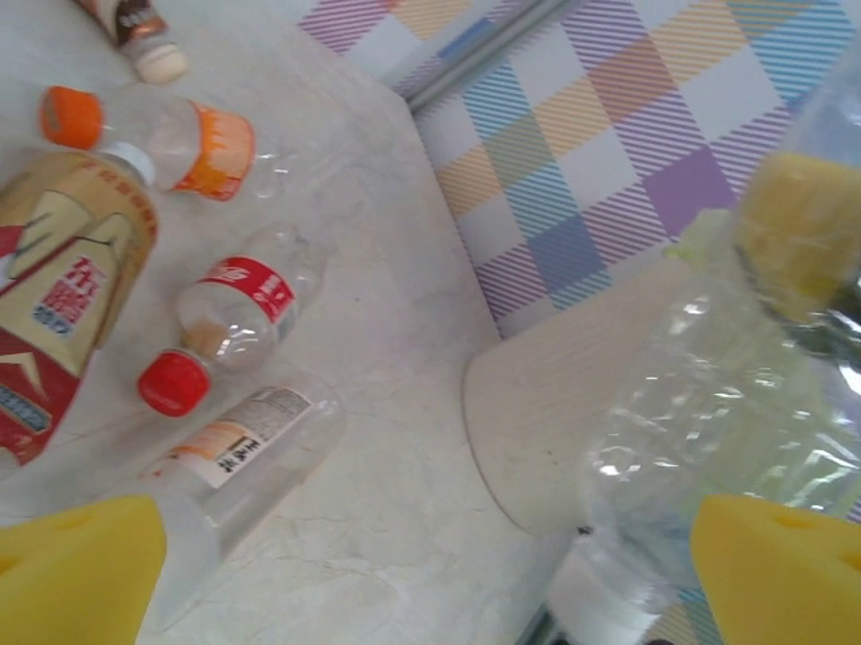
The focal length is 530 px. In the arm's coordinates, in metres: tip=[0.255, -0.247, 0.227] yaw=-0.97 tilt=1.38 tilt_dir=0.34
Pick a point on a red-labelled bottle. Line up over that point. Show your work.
Red-labelled bottle: at (236, 303)
Where the gripper would land: below the image
Gap right in the image ≈ 0.021 m
Gap up in the image ≈ 0.172 m
Image right, in the arm's axes = (cos(yaw), sin(yaw)) = (cos(-0.97), sin(-0.97)) = (0.565, -0.825)
Image up, in the arm's axes = (-sin(yaw), cos(yaw)) = (0.825, 0.565)
Move = gap right × image right + gap up × image up = 0.021 × (0.565, -0.825) + 0.172 × (0.825, 0.565) = (0.154, 0.080) m
New position = tip + move = (0.255, -0.247) + (0.154, 0.080) = (0.409, -0.167) m
Length of the move = √(0.154² + 0.080²) = 0.174 m
Already lined up (within 0.02 m)? 0.174 ≥ 0.02, so no
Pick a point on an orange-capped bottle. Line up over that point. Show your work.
Orange-capped bottle: at (175, 132)
Where the gripper would land: below the image
Gap right in the image ≈ -0.051 m
Gap up in the image ≈ 0.259 m
Image right, in the arm's axes = (cos(yaw), sin(yaw)) = (cos(-0.97), sin(-0.97)) = (0.565, -0.825)
Image up, in the arm's axes = (-sin(yaw), cos(yaw)) = (0.825, 0.565)
Move = gap right × image right + gap up × image up = -0.051 × (0.565, -0.825) + 0.259 × (0.825, 0.565) = (0.185, 0.188) m
New position = tip + move = (0.255, -0.247) + (0.185, 0.188) = (0.440, -0.059) m
Length of the move = √(0.185² + 0.188²) = 0.264 m
Already lined up (within 0.02 m)? 0.264 ≥ 0.02, so no
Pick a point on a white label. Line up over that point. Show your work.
White label: at (242, 450)
Where the gripper would land: below the image
Gap right in the image ≈ 0.051 m
Gap up in the image ≈ 0.096 m
Image right, in the arm's axes = (cos(yaw), sin(yaw)) = (cos(-0.97), sin(-0.97)) = (0.565, -0.825)
Image up, in the arm's axes = (-sin(yaw), cos(yaw)) = (0.825, 0.565)
Move = gap right × image right + gap up × image up = 0.051 × (0.565, -0.825) + 0.096 × (0.825, 0.565) = (0.108, 0.012) m
New position = tip + move = (0.255, -0.247) + (0.108, 0.012) = (0.363, -0.235) m
Length of the move = √(0.108² + 0.012²) = 0.109 m
Already lined up (within 0.02 m)? 0.109 ≥ 0.02, so no
